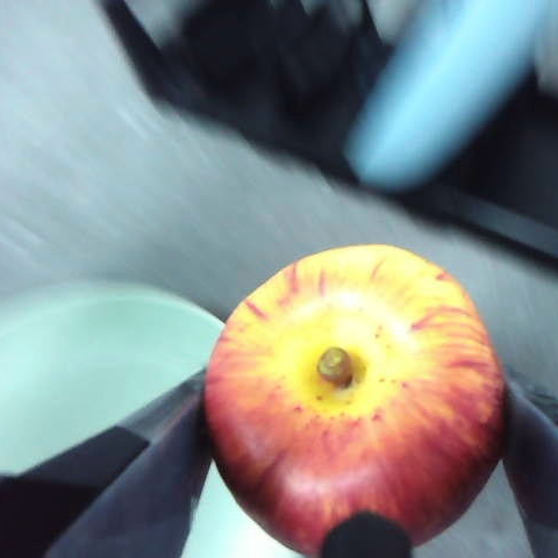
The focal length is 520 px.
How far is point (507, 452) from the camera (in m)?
0.116
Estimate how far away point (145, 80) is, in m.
0.327
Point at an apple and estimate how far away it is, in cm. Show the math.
Position in the image: (355, 388)
Opposite edges: (206, 413), (504, 383)
Span in pixels = sqrt((504 - 206)^2 + (413 - 383)^2) = 300 px
True span: about 6.2 cm
Depth = focal length * true span / span in pixels = 520 * 6.2 / 300 = 10.7 cm
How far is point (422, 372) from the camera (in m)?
0.101
